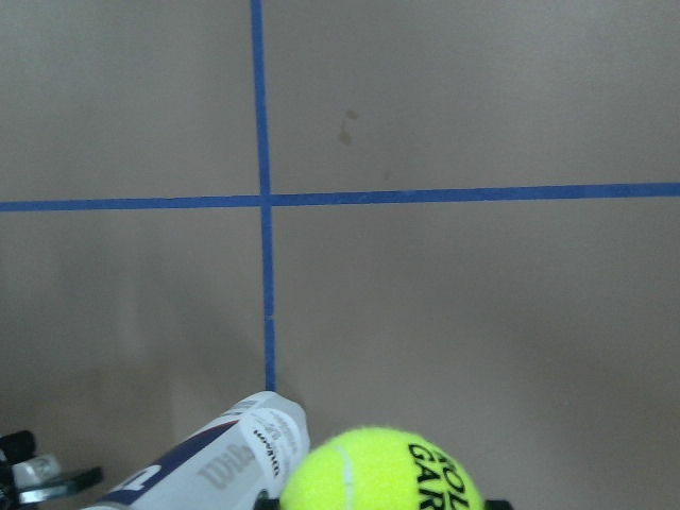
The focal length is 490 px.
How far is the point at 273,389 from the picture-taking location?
44.0 cm

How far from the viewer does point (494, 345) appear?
391 mm

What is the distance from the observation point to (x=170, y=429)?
0.468 metres

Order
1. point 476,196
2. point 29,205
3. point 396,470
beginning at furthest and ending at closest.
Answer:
point 29,205
point 476,196
point 396,470

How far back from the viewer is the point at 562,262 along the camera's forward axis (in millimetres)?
376

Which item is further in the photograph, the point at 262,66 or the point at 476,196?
the point at 262,66

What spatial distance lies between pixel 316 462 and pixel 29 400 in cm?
48.9

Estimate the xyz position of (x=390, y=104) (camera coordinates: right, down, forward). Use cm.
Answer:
(4.1, -12.1, 40.1)

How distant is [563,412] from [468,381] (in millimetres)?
75

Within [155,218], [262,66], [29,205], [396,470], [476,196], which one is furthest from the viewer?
[29,205]

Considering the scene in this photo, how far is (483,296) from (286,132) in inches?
8.49

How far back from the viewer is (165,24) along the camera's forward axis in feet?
1.462

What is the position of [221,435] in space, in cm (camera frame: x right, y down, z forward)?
(-8.1, 12.5, 33.6)

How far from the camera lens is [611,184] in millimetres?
364

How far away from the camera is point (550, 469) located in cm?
38.6

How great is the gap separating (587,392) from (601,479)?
0.226 feet

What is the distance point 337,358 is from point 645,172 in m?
0.279

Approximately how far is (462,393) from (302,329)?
0.144m

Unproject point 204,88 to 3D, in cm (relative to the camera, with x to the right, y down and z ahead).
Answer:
(-12.2, -14.8, 44.0)

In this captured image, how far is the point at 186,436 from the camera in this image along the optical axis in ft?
1.523

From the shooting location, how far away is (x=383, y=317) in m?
0.411

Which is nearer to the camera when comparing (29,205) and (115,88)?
(115,88)

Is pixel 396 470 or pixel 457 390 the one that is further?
pixel 457 390
